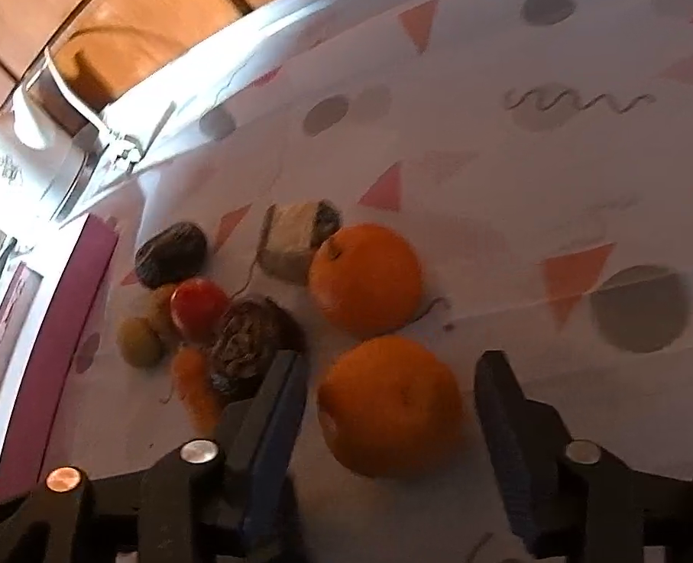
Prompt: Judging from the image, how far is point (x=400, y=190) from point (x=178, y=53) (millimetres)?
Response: I'd say 401 mm.

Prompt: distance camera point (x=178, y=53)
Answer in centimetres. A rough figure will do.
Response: It's 46 cm away.

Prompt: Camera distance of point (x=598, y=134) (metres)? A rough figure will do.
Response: That's 0.15 m.

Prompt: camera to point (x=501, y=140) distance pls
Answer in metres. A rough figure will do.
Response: Looks like 0.18 m.

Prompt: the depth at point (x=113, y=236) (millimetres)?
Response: About 331 mm from the camera.

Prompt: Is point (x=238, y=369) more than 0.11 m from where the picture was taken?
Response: yes

